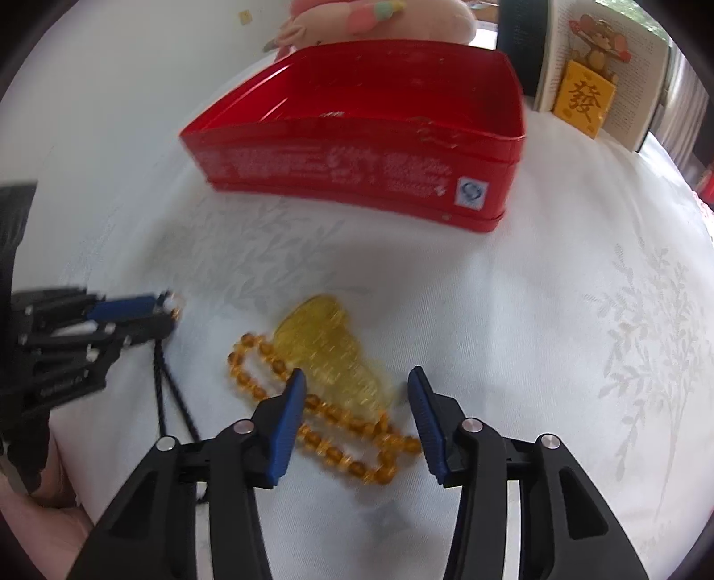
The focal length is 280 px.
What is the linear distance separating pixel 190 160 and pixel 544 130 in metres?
0.41

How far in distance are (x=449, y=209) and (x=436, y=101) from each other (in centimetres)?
19.0

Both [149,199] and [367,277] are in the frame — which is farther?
[149,199]

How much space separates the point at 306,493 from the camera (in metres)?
0.11

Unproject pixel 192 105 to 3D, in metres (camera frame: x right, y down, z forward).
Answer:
(-0.371, -0.449, 0.412)

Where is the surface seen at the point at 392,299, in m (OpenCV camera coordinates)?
(0.018, -0.002, 0.143)

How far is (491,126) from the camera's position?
19.8 centimetres

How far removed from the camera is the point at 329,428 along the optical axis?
0.12 m

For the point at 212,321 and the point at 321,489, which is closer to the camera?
the point at 321,489

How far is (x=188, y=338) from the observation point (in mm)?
153

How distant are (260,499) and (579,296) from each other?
20.8 cm

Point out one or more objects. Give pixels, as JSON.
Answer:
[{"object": "yellow sign", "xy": [585, 96]}, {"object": "black cord", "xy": [159, 392]}, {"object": "pink plush toy", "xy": [379, 17]}, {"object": "amber bead necklace", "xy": [321, 428]}]

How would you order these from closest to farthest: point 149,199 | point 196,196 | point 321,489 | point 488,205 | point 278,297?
1. point 321,489
2. point 488,205
3. point 278,297
4. point 196,196
5. point 149,199

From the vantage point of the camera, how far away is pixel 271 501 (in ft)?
0.35

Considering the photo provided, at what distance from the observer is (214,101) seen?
371mm

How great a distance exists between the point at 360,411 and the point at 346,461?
0.080 feet

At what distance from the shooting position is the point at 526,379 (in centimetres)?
11.2

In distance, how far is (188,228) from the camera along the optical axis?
0.20m
